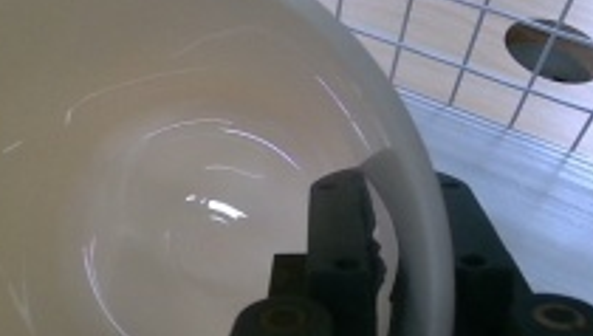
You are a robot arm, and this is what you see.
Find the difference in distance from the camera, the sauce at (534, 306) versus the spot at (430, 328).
Can't see any sauce.

In this picture, how far from the camera is the spot at (142, 199)?
0.168 m.

At which pixel can you see the cream cup, and how far away, in meters?
(15, 196), 0.154 m

